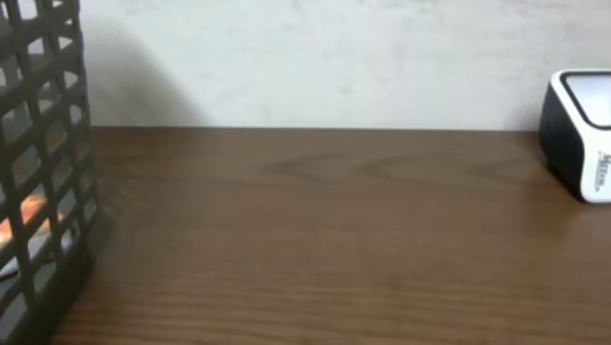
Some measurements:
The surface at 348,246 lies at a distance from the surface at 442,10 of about 29.3 centimetres.
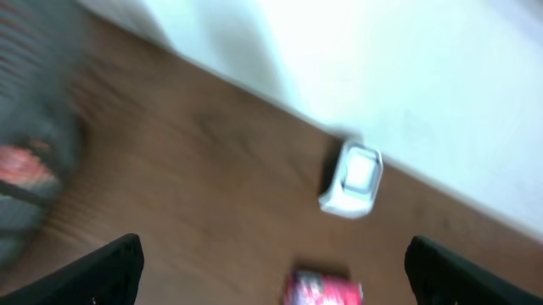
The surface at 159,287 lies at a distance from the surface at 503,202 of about 75.8 centimetres.
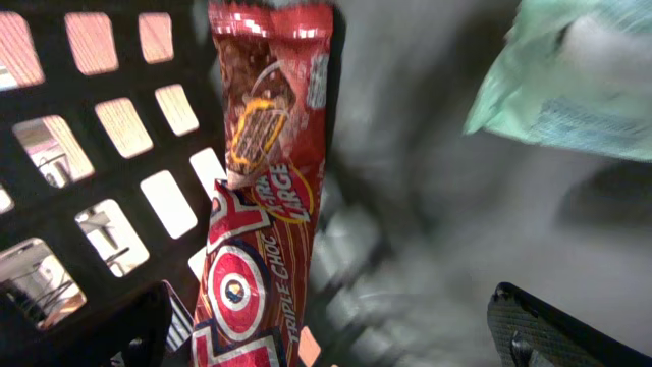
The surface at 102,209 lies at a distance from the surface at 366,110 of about 10.0 centimetres.
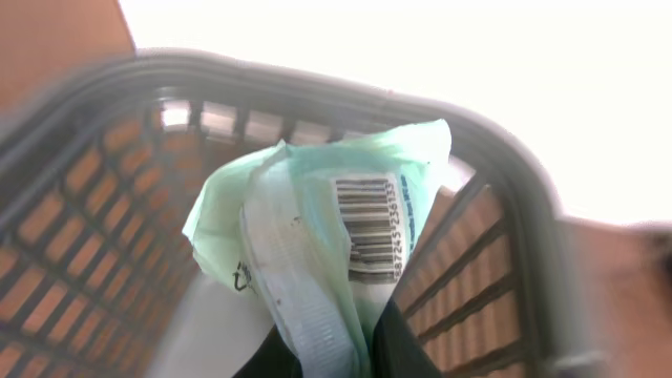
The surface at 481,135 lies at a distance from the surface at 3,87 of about 40.3 centimetres.
